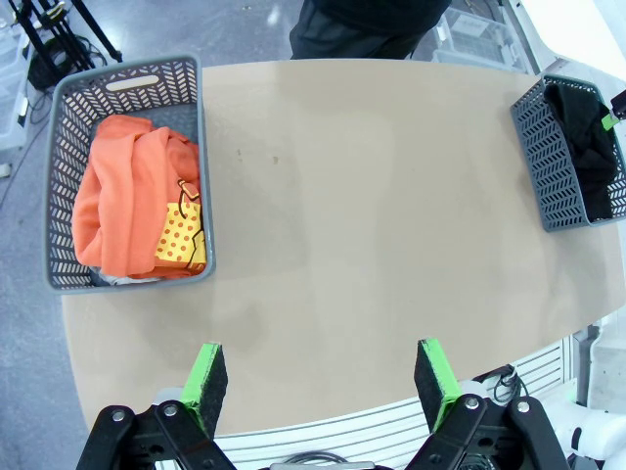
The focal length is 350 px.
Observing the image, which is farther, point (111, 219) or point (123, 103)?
point (123, 103)

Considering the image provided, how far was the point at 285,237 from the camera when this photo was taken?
0.526 m

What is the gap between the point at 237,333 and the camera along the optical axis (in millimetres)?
494

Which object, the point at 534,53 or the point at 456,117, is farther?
the point at 534,53

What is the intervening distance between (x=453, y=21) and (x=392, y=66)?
5.248 feet

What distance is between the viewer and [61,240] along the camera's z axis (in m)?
0.389

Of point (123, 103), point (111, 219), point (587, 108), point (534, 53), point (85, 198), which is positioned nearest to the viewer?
point (111, 219)

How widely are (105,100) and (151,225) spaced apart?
28.0 cm

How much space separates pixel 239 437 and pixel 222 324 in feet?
0.923

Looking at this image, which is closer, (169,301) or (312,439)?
(169,301)

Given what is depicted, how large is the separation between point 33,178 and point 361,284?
1608 mm

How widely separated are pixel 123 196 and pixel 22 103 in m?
1.594

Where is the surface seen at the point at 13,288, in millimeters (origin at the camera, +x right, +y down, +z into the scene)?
(-1371, 239, 1186)

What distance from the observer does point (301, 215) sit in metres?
0.535

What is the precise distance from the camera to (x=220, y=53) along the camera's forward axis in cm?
150.9

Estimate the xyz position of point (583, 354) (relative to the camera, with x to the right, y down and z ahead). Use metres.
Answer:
(1.588, 0.696, 1.548)

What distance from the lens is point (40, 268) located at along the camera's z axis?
4.029 ft

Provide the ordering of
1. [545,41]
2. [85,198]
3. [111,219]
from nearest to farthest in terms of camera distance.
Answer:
[111,219], [85,198], [545,41]

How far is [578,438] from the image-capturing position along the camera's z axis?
0.530 metres

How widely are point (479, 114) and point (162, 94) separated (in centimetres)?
58.2

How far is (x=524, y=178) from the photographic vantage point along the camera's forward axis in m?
0.614

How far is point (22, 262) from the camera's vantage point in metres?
1.213

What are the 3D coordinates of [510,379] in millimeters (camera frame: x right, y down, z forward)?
(458, 332, 683)
